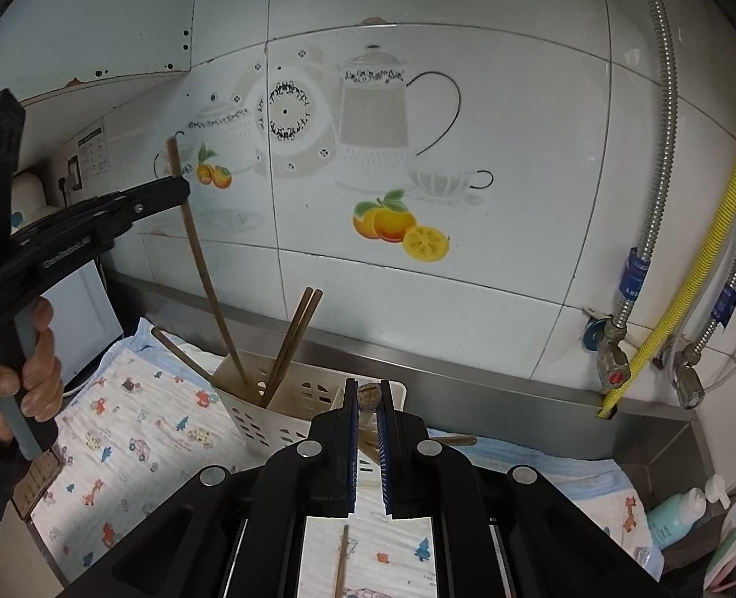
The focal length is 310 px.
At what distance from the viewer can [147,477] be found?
295 millimetres

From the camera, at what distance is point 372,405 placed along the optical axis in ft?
0.383

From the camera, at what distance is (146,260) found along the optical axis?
489 millimetres

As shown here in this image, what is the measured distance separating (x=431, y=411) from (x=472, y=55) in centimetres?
40.3

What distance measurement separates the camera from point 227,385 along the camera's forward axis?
0.306m

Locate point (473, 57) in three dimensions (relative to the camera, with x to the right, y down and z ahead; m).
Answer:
(0.089, -0.205, 0.192)

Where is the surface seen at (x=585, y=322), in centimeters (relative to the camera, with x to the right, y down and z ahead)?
(23.6, 2.3, 27.5)

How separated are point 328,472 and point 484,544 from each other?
0.042 metres

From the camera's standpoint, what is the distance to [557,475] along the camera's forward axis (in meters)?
0.321

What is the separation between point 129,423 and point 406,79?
0.590m

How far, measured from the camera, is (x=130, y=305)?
555mm

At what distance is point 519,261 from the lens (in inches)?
10.78

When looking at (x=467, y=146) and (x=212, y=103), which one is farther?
(x=212, y=103)

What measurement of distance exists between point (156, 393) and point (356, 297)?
387 millimetres

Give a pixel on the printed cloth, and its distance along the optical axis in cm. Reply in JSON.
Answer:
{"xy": [127, 437], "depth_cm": 33.9}

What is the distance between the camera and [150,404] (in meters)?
0.401

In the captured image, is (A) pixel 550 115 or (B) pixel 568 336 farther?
(B) pixel 568 336

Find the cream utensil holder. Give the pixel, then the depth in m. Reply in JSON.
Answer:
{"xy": [282, 422], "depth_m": 0.268}

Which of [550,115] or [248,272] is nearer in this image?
[550,115]
